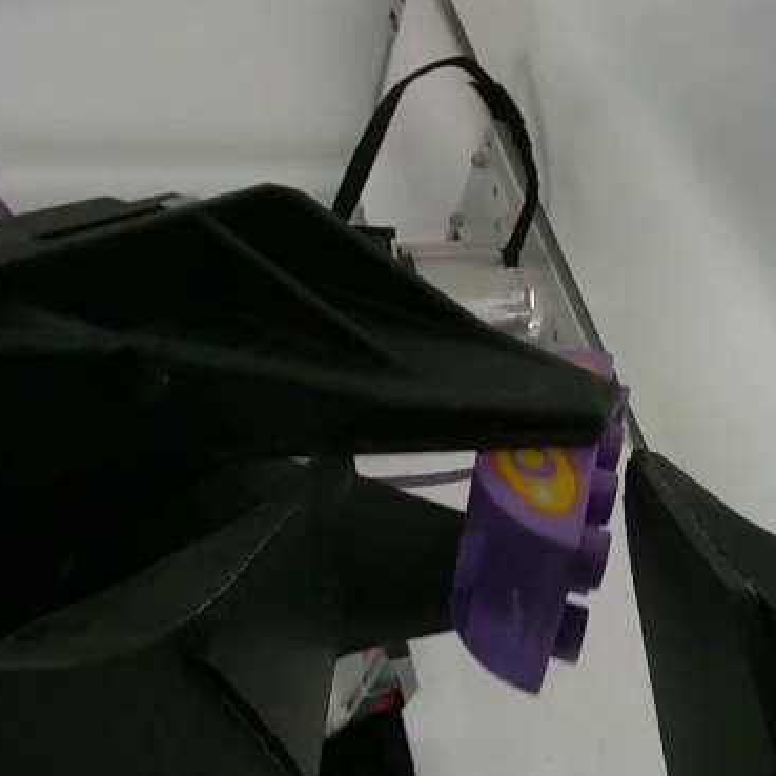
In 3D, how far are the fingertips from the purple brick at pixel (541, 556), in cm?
3
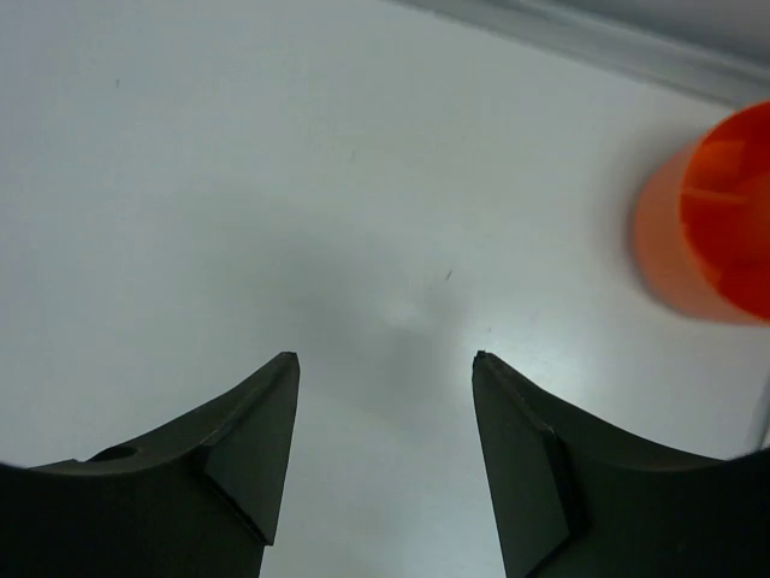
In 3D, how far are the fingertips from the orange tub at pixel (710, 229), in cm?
30
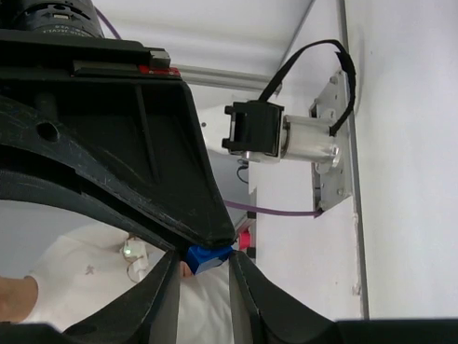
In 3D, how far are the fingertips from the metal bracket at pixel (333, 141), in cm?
44
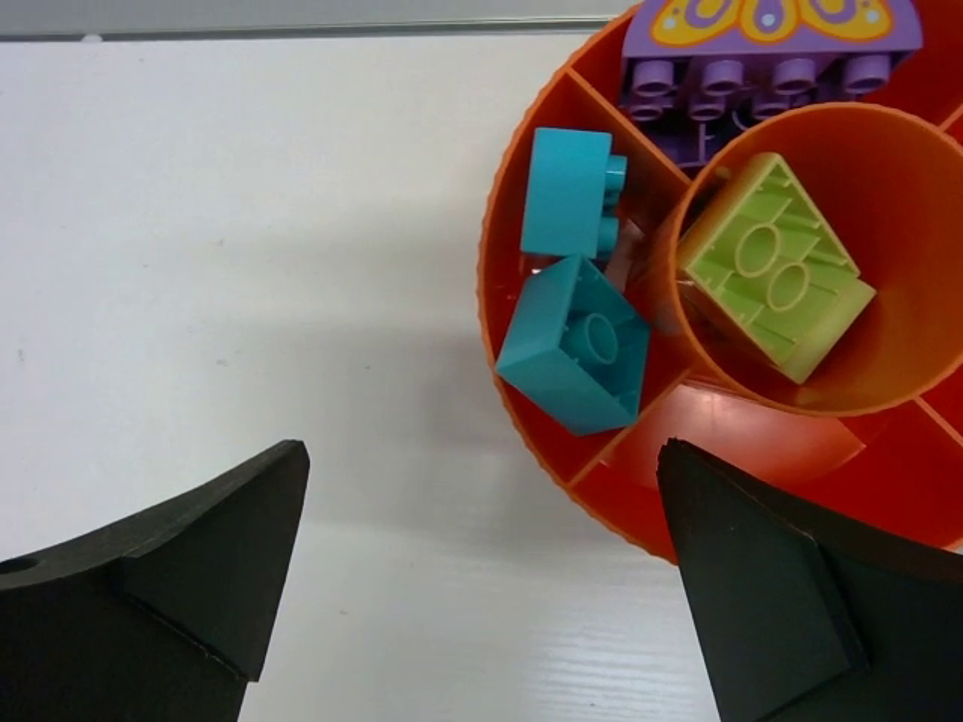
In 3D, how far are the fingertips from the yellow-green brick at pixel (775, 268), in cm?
8
